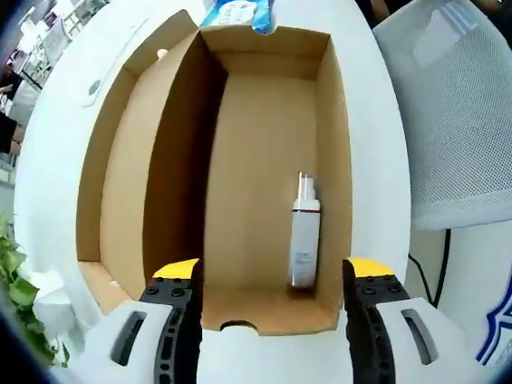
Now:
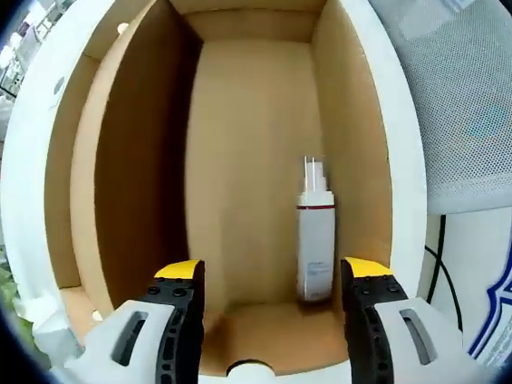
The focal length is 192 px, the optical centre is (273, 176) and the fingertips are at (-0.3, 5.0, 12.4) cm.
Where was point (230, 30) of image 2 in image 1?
[250, 66]
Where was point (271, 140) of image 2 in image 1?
[276, 158]
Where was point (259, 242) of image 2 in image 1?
[261, 236]
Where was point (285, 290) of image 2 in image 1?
[278, 277]
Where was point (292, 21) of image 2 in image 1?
[300, 62]
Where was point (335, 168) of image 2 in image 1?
[323, 183]
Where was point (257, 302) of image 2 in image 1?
[255, 282]
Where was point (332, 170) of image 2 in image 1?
[320, 184]
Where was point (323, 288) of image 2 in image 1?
[307, 276]
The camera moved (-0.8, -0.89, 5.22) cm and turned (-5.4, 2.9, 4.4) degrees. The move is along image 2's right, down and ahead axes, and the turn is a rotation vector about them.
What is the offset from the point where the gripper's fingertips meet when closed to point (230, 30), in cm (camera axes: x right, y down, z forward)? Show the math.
Match in image 1: (250, 66)
Lens distortion: too large to triangulate
Estimated depth ~ 15.9 cm
Right of the camera ~ -4.7 cm
Down from the camera ~ -15.9 cm
Offset = (right, down, depth) - fingertips = (-4.7, -15.9, 15.9) - (-0.3, 5.0, 12.4) = (-4.4, -20.9, 3.5) cm
Between the fingers? no
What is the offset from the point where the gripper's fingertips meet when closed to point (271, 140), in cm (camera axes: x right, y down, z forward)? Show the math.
Match in image 1: (276, 158)
Lens distortion: small
Without the rotation = (276, 158) rotated by (5.4, -2.9, -4.4) degrees = (264, 140)
Disparity in x = 264 - 271 = -7 px, too small to triangulate
Estimated depth ~ 16.9 cm
Right of the camera = (x - centre x) * depth / focal length = (271 - 273) * 16.9 / 192 = -0.2 cm
Down from the camera = (y - centre y) * depth / focal length = (140 - 176) * 16.9 / 192 = -3.2 cm
Offset = (right, down, depth) - fingertips = (-0.2, -3.2, 16.9) - (-0.3, 5.0, 12.4) = (0.1, -8.2, 4.5) cm
Between the fingers? no
